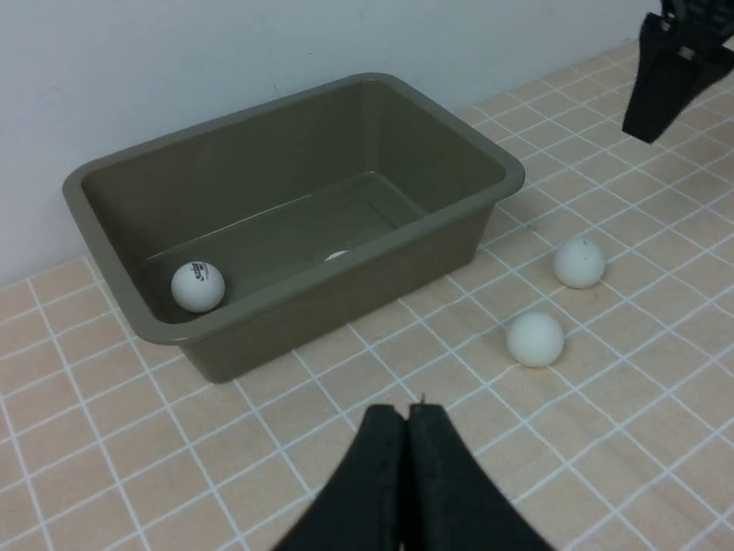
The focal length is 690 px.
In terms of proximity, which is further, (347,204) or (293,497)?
(347,204)

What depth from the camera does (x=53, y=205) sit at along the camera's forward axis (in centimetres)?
59.3

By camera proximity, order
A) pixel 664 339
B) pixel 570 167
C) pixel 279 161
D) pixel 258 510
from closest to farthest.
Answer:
1. pixel 258 510
2. pixel 664 339
3. pixel 279 161
4. pixel 570 167

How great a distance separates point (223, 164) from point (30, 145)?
0.487 feet

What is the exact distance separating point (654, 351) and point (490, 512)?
476 mm

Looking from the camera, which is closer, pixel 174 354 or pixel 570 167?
pixel 174 354

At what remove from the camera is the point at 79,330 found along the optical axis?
0.56 metres

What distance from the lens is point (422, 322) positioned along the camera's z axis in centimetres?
54.8

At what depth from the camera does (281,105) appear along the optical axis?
0.61 meters

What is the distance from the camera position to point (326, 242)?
0.62m

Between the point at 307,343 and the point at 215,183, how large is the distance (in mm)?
178

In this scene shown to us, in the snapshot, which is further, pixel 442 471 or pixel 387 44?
pixel 387 44

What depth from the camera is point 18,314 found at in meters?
0.58

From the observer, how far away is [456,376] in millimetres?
504

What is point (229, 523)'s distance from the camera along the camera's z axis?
0.43 m

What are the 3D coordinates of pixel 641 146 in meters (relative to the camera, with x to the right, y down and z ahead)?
(0.292, -0.137, 0.729)

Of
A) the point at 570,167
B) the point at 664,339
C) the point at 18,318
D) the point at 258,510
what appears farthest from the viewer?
the point at 570,167

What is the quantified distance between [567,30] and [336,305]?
1.573ft

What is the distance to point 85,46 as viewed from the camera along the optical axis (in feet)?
1.73

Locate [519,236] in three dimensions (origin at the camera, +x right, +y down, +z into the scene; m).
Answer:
(0.139, -0.035, 0.626)

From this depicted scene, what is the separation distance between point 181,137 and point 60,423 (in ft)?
0.80

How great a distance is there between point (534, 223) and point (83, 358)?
402 millimetres

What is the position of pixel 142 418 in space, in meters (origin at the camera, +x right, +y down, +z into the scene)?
(-0.157, 0.100, 0.490)
